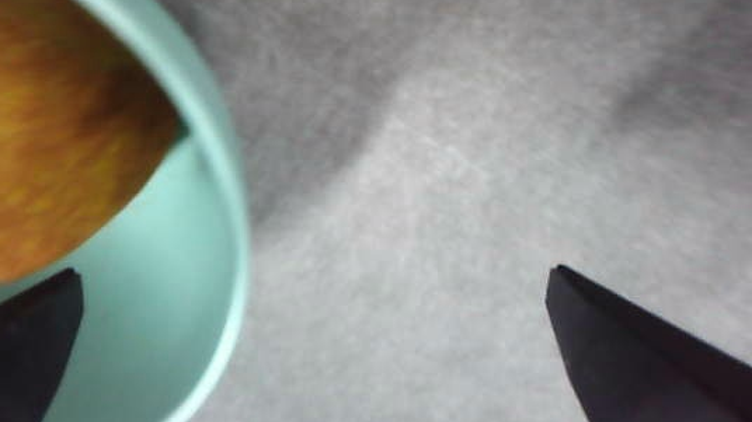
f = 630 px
Prompt: Need to move the gripper toward the large round mint-green bowl @ (x=164, y=269) — which way sideways should it go?
Response: left

Prompt: How far should the large round mint-green bowl @ (x=164, y=269) move left/right, up/down and forward/back, in the camera's frame, to reach where the small oval brownish-orange fruit @ (x=11, y=124) is?
Response: 16mm left / 36mm up / 47mm back

